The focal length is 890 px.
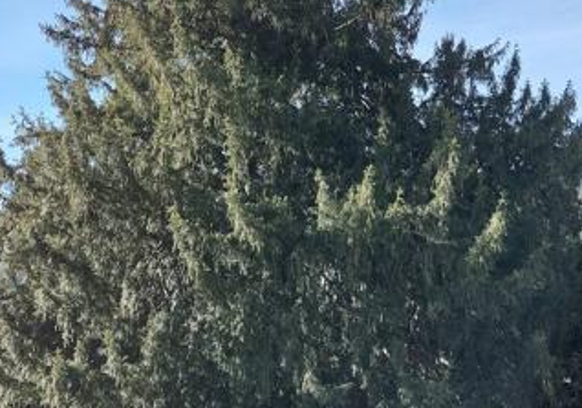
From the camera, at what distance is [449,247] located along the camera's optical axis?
403 inches

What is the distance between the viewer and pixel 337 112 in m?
12.0

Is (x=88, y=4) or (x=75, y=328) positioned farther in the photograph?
(x=88, y=4)

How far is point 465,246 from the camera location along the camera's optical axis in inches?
406

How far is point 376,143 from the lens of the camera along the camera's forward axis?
11537 millimetres

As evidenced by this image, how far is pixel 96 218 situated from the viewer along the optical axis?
37.2ft

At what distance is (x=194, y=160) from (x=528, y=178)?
4.33 metres

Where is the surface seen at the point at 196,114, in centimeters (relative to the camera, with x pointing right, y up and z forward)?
(-120, 113, 1141)

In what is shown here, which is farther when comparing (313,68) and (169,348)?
(313,68)

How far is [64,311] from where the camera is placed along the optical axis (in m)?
11.1

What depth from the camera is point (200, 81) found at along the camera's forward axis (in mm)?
11244

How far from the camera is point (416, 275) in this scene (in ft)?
34.0

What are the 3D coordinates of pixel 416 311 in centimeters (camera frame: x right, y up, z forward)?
(149, -129, 1067)

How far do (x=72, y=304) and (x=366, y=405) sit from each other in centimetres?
388

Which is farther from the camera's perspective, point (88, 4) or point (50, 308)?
point (88, 4)

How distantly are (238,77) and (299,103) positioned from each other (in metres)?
1.28

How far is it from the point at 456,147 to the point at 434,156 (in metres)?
0.27

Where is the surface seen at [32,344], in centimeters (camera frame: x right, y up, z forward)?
(-336, -182, 1137)

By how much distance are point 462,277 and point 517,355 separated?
1.54 metres

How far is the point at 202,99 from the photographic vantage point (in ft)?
37.4

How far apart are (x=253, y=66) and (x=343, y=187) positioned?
6.56 feet
